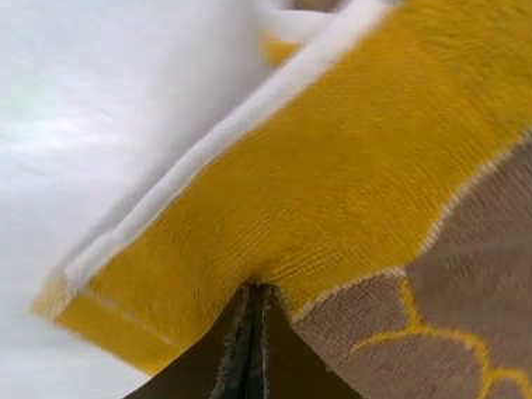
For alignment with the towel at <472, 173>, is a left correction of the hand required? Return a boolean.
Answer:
false
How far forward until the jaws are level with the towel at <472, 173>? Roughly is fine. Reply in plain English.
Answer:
14 millimetres along the approach axis.
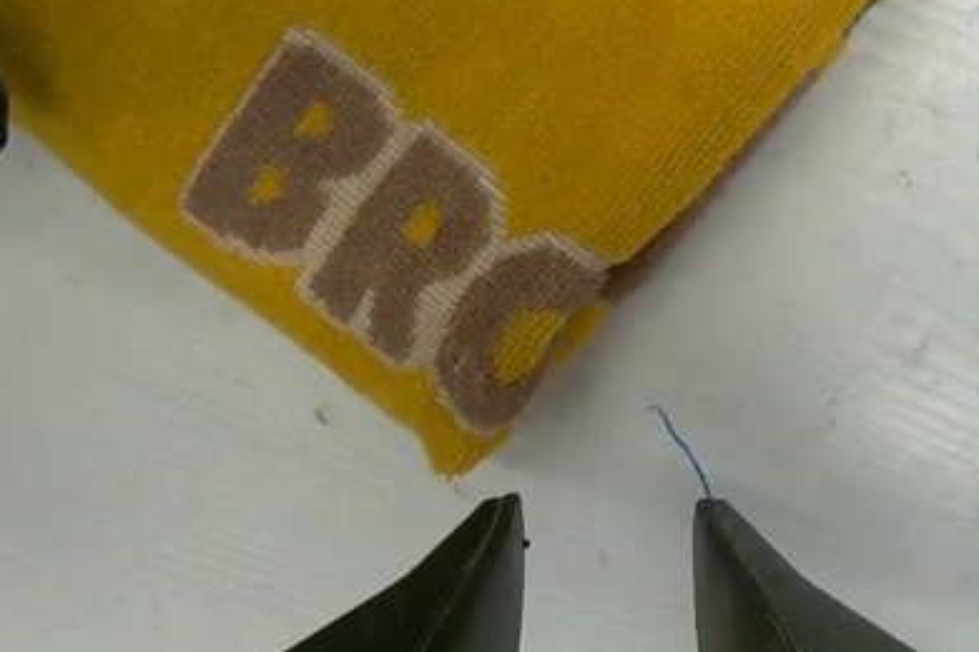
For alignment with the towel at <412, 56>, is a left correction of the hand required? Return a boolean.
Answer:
true
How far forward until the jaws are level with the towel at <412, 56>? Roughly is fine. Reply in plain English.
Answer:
60 millimetres along the approach axis.
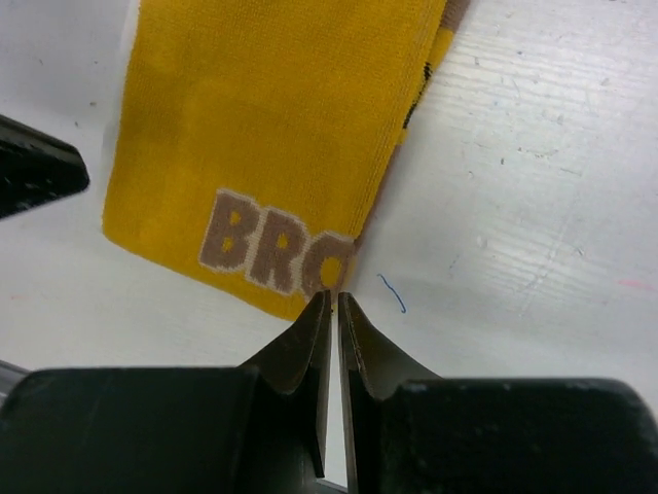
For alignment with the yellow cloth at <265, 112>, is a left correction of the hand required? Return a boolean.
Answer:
true
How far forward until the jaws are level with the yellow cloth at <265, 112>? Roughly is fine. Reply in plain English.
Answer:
77 millimetres along the approach axis.
